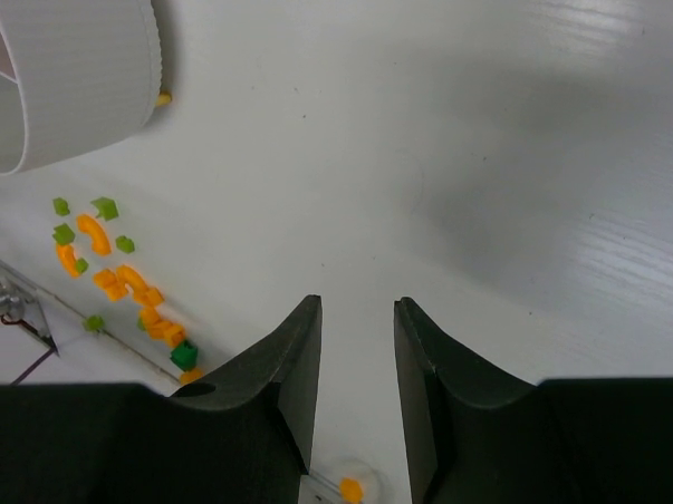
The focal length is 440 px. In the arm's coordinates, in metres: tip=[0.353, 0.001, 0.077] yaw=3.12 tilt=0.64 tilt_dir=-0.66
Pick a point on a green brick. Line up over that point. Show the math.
Green brick: at (63, 235)
Going straight down, the gripper lands at: (454, 208)
Error right in the image ≈ -0.404 m
Error up in the image ≈ -0.115 m
Image right, in the arm's axes = (cos(yaw), sin(yaw)) = (cos(3.12), sin(3.12)) = (-1.000, 0.022)
Image up, in the arm's axes = (-sin(yaw), cos(yaw)) = (-0.022, -1.000)
Move = error right × image right + error up × image up = -0.404 × (-1.000, 0.022) + (-0.115) × (-0.022, -1.000) = (0.407, 0.106) m
Goal = tip + move = (0.353, 0.001) + (0.407, 0.106) = (0.760, 0.107) m
Length of the move = √(0.407² + 0.106²) = 0.421 m
Already lined up (within 0.02 m)? 0.421 ≥ 0.02, so no
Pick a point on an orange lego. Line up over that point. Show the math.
Orange lego: at (87, 225)
Going straight down, the gripper lands at: (454, 208)
Error right in the image ≈ -0.350 m
Error up in the image ≈ -0.091 m
Image right, in the arm's axes = (cos(yaw), sin(yaw)) = (cos(3.12), sin(3.12)) = (-1.000, 0.022)
Image up, in the arm's axes = (-sin(yaw), cos(yaw)) = (-0.022, -1.000)
Move = error right × image right + error up × image up = -0.350 × (-1.000, 0.022) + (-0.091) × (-0.022, -1.000) = (0.352, 0.083) m
Goal = tip + move = (0.353, 0.001) + (0.352, 0.083) = (0.705, 0.084) m
Length of the move = √(0.352² + 0.083²) = 0.362 m
Already lined up (within 0.02 m)? 0.362 ≥ 0.02, so no
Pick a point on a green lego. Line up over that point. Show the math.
Green lego: at (105, 205)
Going straight down, the gripper lands at: (454, 208)
Error right in the image ≈ -0.307 m
Error up in the image ≈ -0.061 m
Image right, in the arm's axes = (cos(yaw), sin(yaw)) = (cos(3.12), sin(3.12)) = (-1.000, 0.022)
Image up, in the arm's axes = (-sin(yaw), cos(yaw)) = (-0.022, -1.000)
Move = error right × image right + error up × image up = -0.307 × (-1.000, 0.022) + (-0.061) × (-0.022, -1.000) = (0.308, 0.054) m
Goal = tip + move = (0.353, 0.001) + (0.308, 0.054) = (0.661, 0.055) m
Length of the move = √(0.308² + 0.054²) = 0.313 m
Already lined up (within 0.02 m)? 0.313 ≥ 0.02, so no
